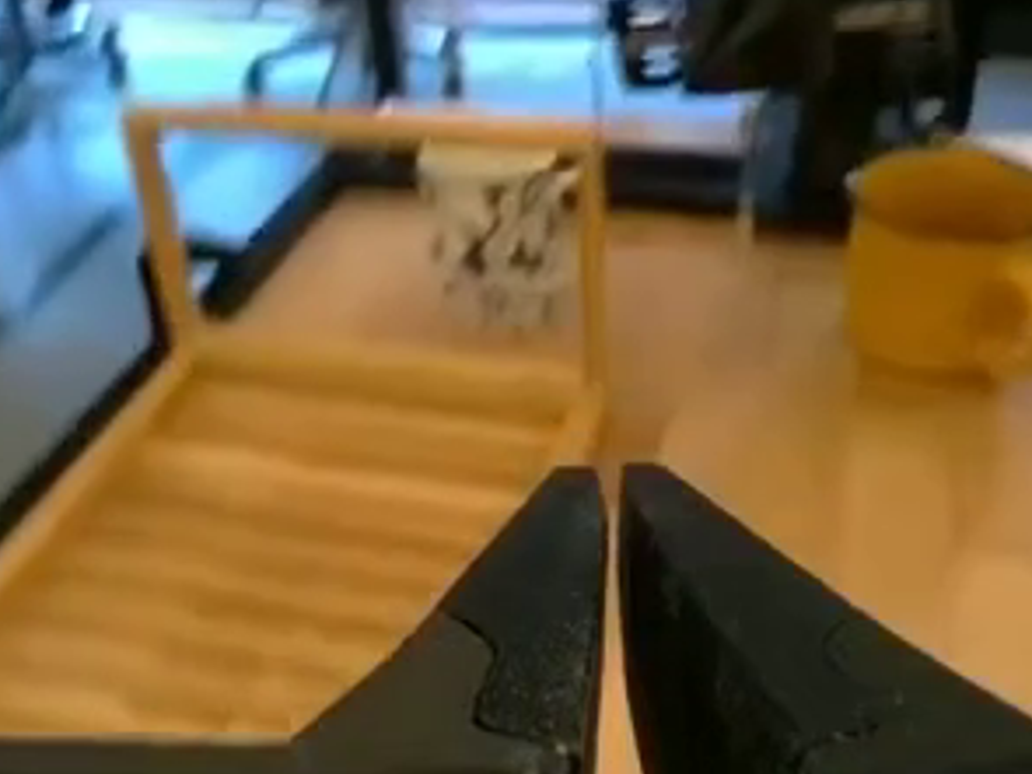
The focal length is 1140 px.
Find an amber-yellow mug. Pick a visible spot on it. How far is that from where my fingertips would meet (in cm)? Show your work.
Where the fingertips would meet: at (601, 509), depth ≈ 11.0 cm
Amber-yellow mug: at (956, 299), depth ≈ 60.1 cm
Ahead = object depth − fingertip depth = 60.1 − 11.0 = 49.1 cm
Right of the fingertips ≈ 23.4 cm
Down from the fingertips ≈ -2.5 cm
Total distance = √(ahead² + right² + down²) = √(49.1² + 23.4² + (-2.5)²) = 54.4 cm
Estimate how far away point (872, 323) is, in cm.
64.1
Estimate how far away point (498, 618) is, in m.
0.073
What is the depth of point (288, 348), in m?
0.659
